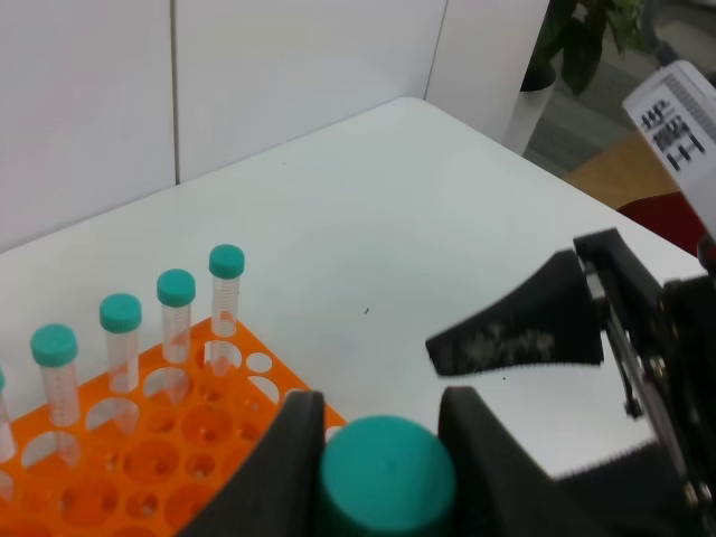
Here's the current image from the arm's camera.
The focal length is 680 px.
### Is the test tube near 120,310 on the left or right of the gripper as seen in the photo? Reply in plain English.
For alignment with the test tube near 120,310, the direction of travel is left.

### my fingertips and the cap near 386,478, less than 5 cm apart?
yes

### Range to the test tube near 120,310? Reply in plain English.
The range from the camera to the test tube near 120,310 is 34.0 cm.

